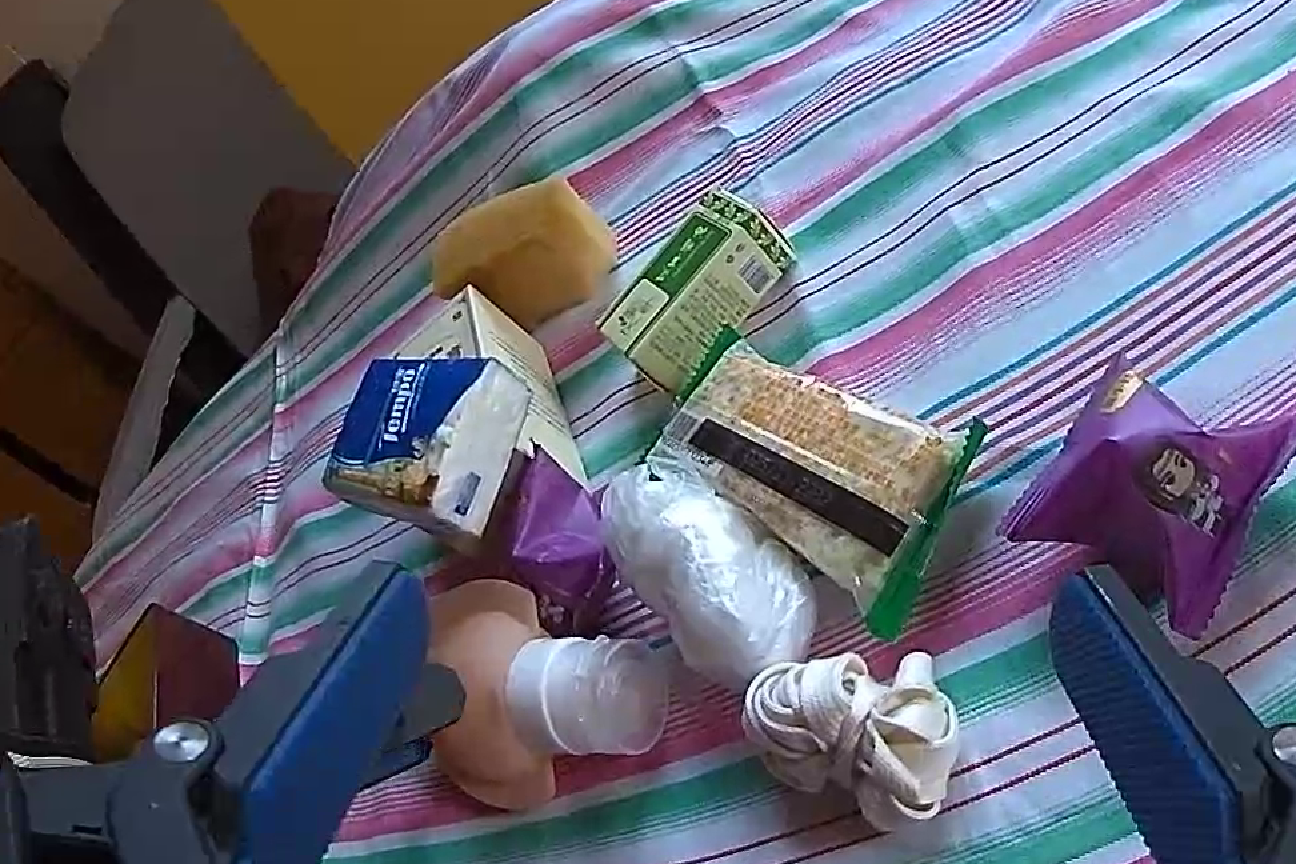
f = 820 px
Tell me how wide the green box at x=699, y=286 is. (Unit: m)
0.040 m
Actual length of the green box at x=699, y=286, please. (Unit: m)
0.063 m
Kindly provide the distance between the green box at x=699, y=286 and the cracker pack at x=826, y=459. (Unit: m)
0.081 m
At what distance from the camera does the cracker pack at x=826, y=459 appear? (Unit: m)
0.198 m
Check which of the yellow sponge at x=526, y=239 and the purple snack bag at x=1159, y=486 is farther from the camera.
the yellow sponge
